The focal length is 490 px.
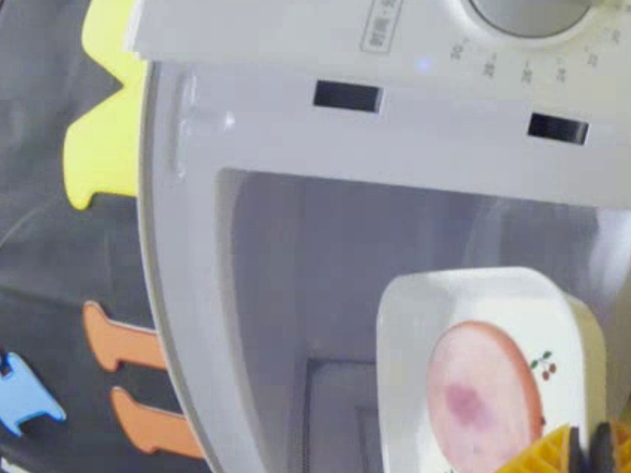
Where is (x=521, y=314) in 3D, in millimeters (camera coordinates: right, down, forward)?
(81, 36, 175)

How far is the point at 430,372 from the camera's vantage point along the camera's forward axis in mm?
240

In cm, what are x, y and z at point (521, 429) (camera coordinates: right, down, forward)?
(7.2, 8.5, 15.8)

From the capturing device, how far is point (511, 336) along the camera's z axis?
179 mm

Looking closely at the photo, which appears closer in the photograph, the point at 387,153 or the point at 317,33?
the point at 317,33

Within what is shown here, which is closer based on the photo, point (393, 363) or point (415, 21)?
point (415, 21)

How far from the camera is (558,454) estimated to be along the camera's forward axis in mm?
107

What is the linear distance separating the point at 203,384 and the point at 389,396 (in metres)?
0.12

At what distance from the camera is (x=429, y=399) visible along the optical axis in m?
0.24

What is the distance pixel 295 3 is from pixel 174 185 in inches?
3.16

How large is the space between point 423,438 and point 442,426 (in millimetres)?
31

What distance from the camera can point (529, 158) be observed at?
158mm

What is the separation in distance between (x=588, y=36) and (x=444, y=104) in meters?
0.05

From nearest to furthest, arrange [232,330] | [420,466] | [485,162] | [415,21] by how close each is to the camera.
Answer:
[415,21] → [485,162] → [232,330] → [420,466]

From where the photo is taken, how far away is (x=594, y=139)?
5.93 inches

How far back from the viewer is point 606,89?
0.402ft

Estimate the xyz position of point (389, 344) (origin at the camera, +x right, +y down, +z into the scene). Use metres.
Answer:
(0.039, 0.069, 0.266)

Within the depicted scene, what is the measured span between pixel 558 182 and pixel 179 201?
0.14 metres

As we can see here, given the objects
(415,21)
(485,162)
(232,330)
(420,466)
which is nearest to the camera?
(415,21)

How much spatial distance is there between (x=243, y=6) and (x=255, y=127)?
0.05 m

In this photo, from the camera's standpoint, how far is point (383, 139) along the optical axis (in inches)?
6.26

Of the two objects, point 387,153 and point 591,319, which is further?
point 387,153

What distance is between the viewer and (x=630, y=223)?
6.94 inches
